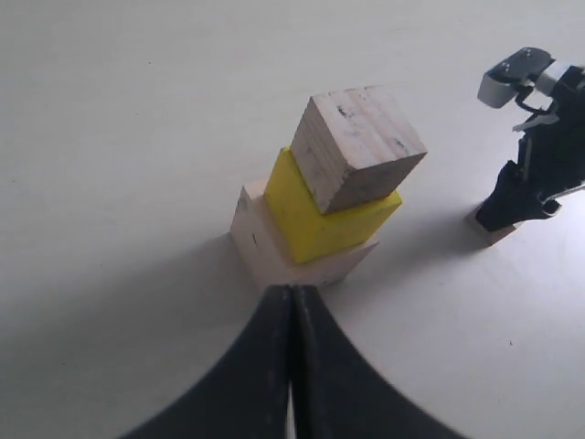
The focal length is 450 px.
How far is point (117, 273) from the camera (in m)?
0.36
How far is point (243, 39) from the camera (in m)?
0.54
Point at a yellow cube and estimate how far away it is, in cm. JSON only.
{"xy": [313, 233], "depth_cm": 27.0}
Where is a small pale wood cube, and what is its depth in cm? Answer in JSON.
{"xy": [356, 146], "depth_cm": 23.1}
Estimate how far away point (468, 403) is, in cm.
36.7
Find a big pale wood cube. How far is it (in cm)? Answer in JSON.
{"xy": [259, 240], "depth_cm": 33.7}
